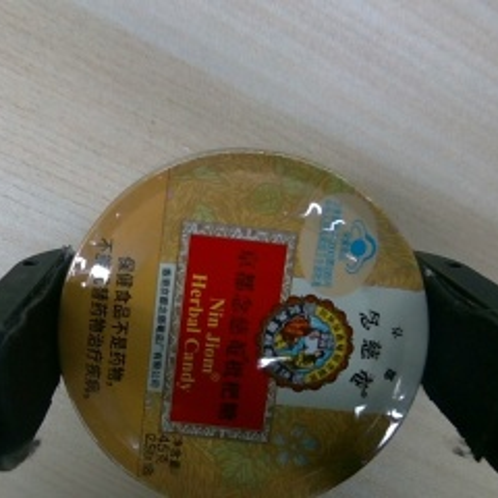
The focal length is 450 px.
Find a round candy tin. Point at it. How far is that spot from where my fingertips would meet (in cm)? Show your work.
Where the fingertips would meet: at (232, 275), depth ~ 11.2 cm
Round candy tin: at (243, 312), depth ~ 6.8 cm
Ahead = object depth - fingertip depth = 6.8 - 11.2 = -4.4 cm
Right of the fingertips ~ -0.2 cm
Down from the fingertips ~ 0.3 cm
Distance = sqrt(ahead**2 + right**2 + down**2) = sqrt((-4.4)**2 + (-0.2)**2 + 0.3**2) = 4.4 cm
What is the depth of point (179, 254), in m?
0.07
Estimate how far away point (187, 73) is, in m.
0.10
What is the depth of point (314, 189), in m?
0.07
